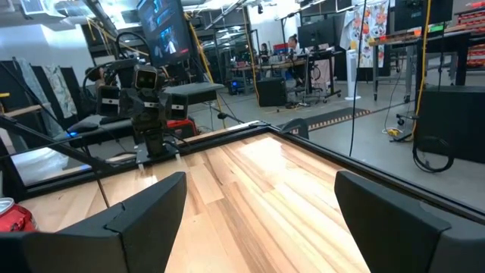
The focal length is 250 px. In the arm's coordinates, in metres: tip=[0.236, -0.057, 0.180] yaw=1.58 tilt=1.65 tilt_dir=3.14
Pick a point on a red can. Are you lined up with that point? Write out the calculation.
Red can: pixel (17, 221)
Spot straight below the gripper: below the image
Offset right in the image ≈ -0.204 m
Offset up in the image ≈ 0.075 m
Image right, in the arm's axes = (cos(yaw), sin(yaw)) = (cos(1.58), sin(1.58)) = (-0.009, 1.000)
Image up, in the arm's axes = (-sin(yaw), cos(yaw)) = (-1.000, -0.009)
Move = offset right · image right + offset up · image up = -0.204 · (-0.009, 1.000) + 0.075 · (-1.000, -0.009) = (-0.073, -0.205) m
Goal = tip + move = (0.236, -0.057) + (-0.073, -0.205) = (0.163, -0.262) m
Distance to move = √((-0.073)² + (-0.205)²) = 0.218 m
Lined up (within 0.02 m)? 0.218 ≥ 0.02, so no
